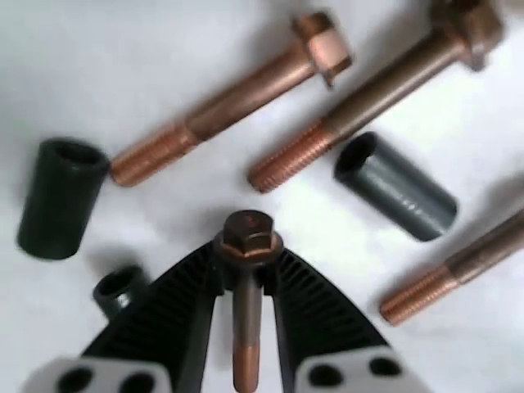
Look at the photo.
Input: So how far away from us is the grey sleeve at (397, 188) in this picture?
Output: 0.106m.
Input: length the grey sleeve at (397, 188) please
Output: 0.039m.
Input: How wide should I open the fingers to get around the grey sleeve at (397, 188)?
Output: 0.016m.
Input: What's your best estimate of how long the black sleeve at (61, 196) is?
Output: 0.037m.
Input: For this image, determine the depth of the smaller dark sleeve at (119, 286).
Output: 0.129m.
Input: Could you estimate how far the black sleeve at (61, 196) is from the camera?
Output: 0.108m.
